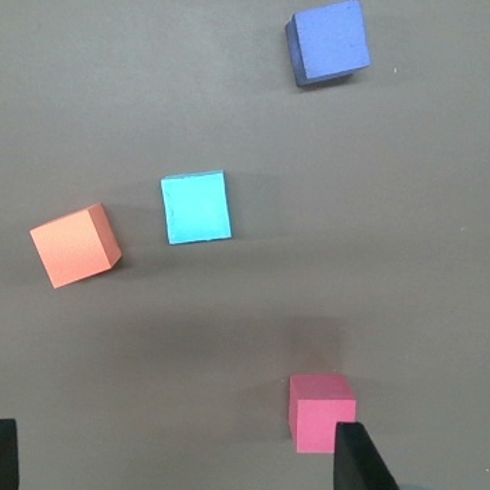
The arm's lateral step to align the jaws with the orange cube at (x=77, y=245) is 12 centimetres left.
The move that takes the tool tip to the grainy sky-blue foam cube at (x=326, y=36), in its own frame, is 11 centimetres right, 21 centimetres up and 33 centimetres forward.
The up/down offset of the orange cube at (x=77, y=245) from the tool axis, in the tool frame, is 2 centimetres up.
